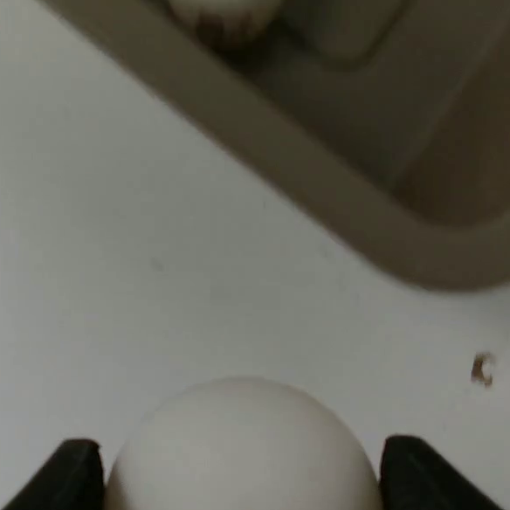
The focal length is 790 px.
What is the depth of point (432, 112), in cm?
28.0
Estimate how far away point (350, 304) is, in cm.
27.8
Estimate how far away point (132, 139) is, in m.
0.276
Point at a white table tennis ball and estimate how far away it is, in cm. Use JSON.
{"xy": [244, 504], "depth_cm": 10.0}
